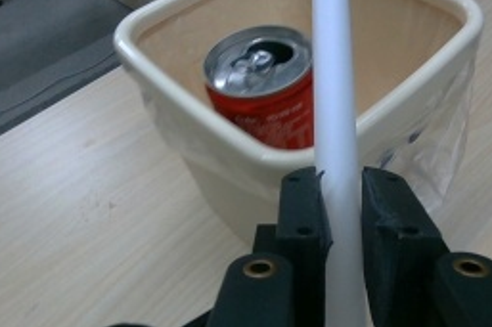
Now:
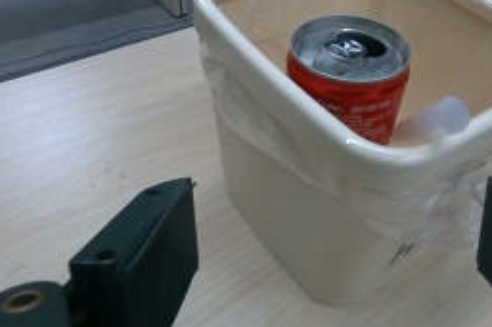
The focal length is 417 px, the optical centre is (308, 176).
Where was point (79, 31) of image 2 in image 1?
[71, 61]
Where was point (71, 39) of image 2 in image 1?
[66, 70]
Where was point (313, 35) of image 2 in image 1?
[225, 53]
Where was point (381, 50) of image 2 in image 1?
[289, 54]
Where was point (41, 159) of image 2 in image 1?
[37, 205]
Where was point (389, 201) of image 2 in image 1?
hidden
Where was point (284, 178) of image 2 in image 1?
[234, 187]
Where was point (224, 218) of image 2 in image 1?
[208, 226]
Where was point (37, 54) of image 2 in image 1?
[37, 92]
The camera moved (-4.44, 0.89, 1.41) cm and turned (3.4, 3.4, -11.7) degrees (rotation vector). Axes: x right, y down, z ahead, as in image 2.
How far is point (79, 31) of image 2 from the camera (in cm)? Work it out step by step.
Match in image 1: (71, 61)
Lens distortion: small
Without the rotation = (71, 61) rotated by (-3.4, -3.4, 11.7) degrees = (69, 35)
Disparity in x = 69 - 79 = -10 px
Pixels from centre = 69 - 308 = -239 px
Depth = (focal length * move right - pixels from centre * move ahead) / disparity = (417 * (-4.44) - (-239) * 1.41) / (-10) = (-1851.48 - (-336.99)) / (-10) = -1514.49 / (-10) = 151.4 cm
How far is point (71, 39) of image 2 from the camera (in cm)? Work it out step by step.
Match in image 1: (66, 70)
Lens distortion: small
Without the rotation = (66, 70) rotated by (-3.4, -3.4, 11.7) degrees = (61, 43)
Disparity in x = 61 - 71 = -10 px
Pixels from centre = 61 - 308 = -247 px
Depth = (focal length * move right - pixels from centre * move ahead) / disparity = (417 * (-4.44) - (-247) * 1.41) / (-10) = (-1851.48 - (-348.27)) / (-10) = -1503.21 / (-10) = 150.3 cm
